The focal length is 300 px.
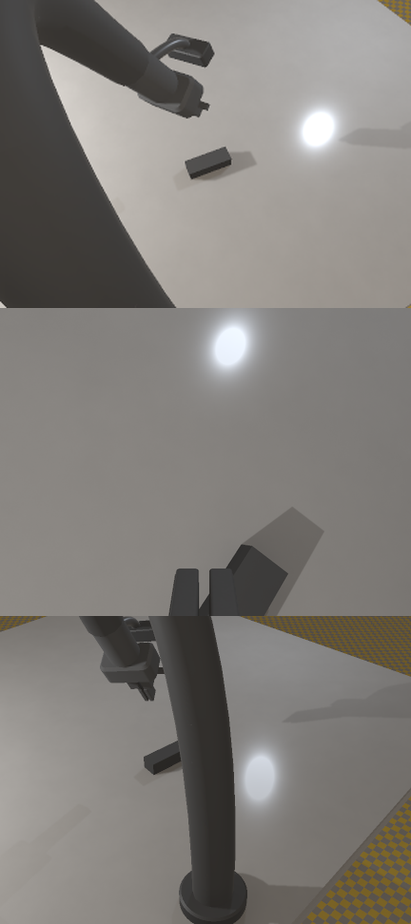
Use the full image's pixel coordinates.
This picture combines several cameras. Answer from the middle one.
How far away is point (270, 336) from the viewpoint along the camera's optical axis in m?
0.251

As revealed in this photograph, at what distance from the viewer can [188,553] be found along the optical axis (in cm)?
19.9

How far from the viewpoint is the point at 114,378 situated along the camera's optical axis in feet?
0.713

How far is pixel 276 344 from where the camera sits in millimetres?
250

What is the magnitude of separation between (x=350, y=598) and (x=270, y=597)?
74 mm

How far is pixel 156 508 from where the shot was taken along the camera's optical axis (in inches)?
7.94

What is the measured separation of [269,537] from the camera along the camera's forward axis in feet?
0.693

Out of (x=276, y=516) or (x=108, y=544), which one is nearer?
(x=108, y=544)

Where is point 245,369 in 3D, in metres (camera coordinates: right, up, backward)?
(0.032, 0.075, -0.239)

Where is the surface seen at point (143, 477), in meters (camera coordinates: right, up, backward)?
(-0.043, -0.011, -0.205)

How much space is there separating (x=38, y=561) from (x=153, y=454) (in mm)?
98

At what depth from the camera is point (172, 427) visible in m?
0.217

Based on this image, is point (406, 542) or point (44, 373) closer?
point (44, 373)

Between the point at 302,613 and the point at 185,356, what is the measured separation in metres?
0.207

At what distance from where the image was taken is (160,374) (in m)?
0.224

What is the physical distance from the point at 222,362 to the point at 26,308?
0.496 ft

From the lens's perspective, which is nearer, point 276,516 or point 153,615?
point 153,615

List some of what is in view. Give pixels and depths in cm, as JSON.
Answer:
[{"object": "block", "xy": [252, 582], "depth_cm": 17.9}]
